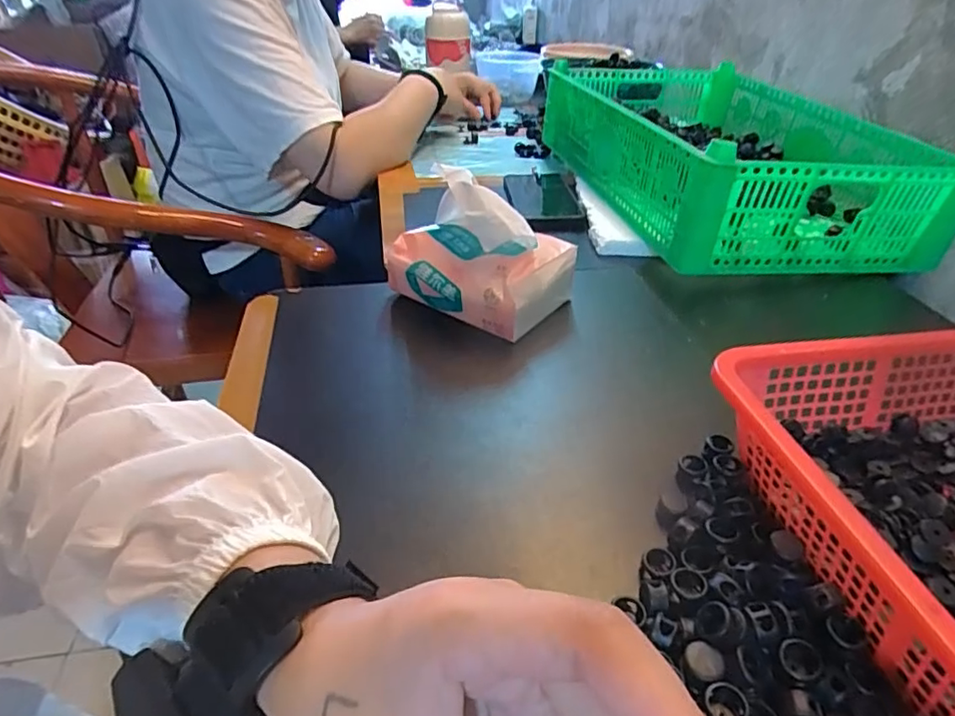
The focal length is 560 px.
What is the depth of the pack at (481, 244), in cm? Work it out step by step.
Edge pixels: (405, 230), (539, 324)
Physical span ≈ 13.5 cm
Span in pixels = √((539 - 405)² + (324 - 230)²) = 164 px
Depth = focal length · physical span / span in pixels = 560 · 13.5 / 164 = 46.1 cm
